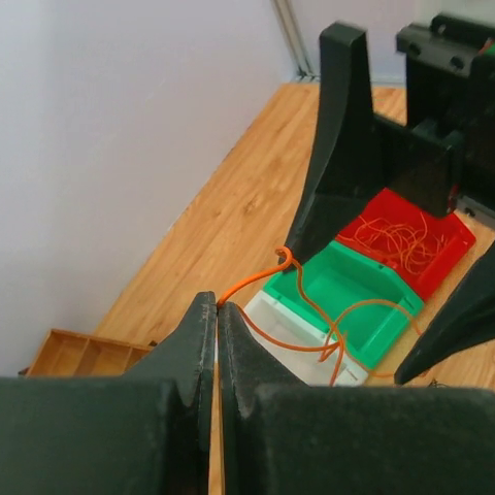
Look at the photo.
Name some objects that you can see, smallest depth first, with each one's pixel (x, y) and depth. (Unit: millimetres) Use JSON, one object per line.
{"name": "white plastic bin", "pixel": [269, 315], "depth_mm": 665}
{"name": "green plastic bin", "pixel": [337, 277], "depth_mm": 695}
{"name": "wooden tray", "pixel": [63, 353], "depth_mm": 787}

